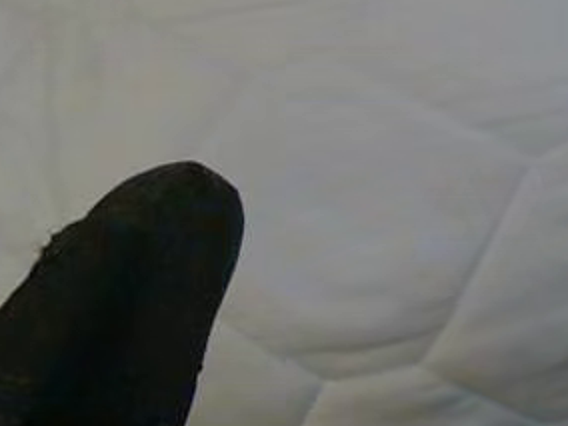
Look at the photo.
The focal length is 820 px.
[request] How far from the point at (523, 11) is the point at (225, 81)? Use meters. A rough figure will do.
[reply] 0.12m.
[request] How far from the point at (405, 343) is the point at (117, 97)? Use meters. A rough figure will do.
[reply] 0.16m.
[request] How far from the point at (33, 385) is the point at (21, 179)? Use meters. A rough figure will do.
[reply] 0.30m.
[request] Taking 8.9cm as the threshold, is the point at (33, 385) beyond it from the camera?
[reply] No.
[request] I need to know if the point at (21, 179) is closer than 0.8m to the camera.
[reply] Yes.
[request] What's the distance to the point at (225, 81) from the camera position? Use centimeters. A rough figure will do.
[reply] 33cm.
